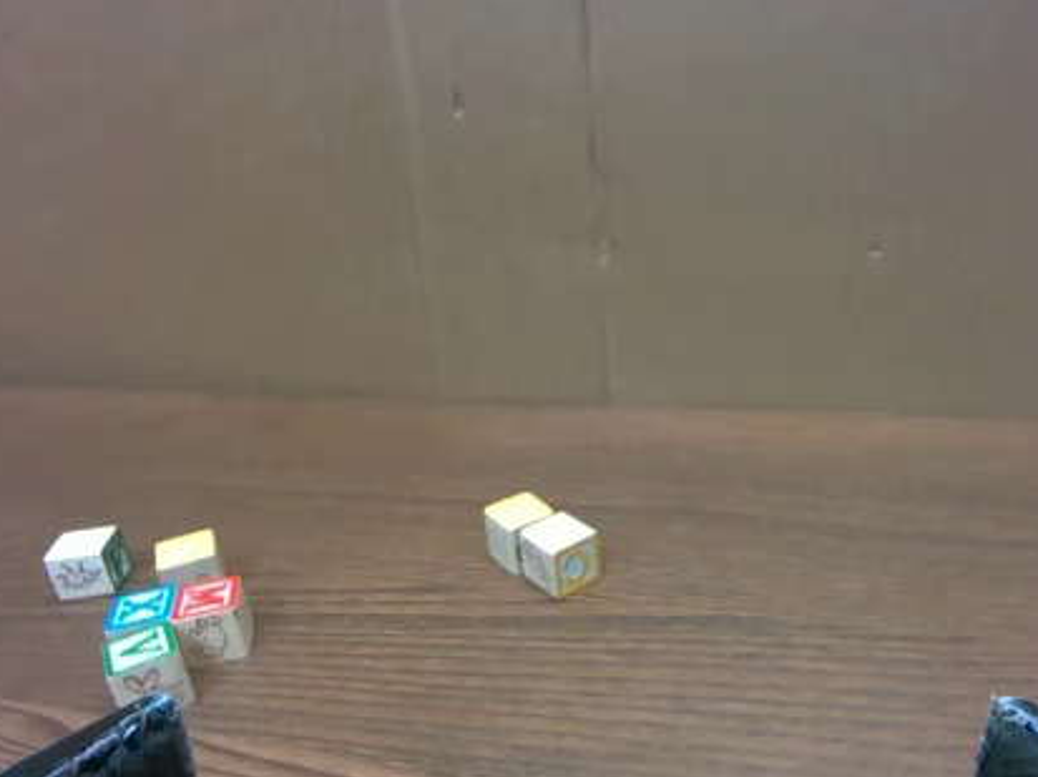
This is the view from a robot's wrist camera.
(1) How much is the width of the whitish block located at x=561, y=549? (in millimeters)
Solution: Something like 41 mm.
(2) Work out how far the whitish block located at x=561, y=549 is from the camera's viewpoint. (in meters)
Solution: It's about 0.417 m away.
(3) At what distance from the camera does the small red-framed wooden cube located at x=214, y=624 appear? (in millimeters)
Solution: The depth is 391 mm.
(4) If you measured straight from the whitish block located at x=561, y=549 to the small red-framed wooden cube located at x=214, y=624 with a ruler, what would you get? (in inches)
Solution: Best guess: 6.8 in.
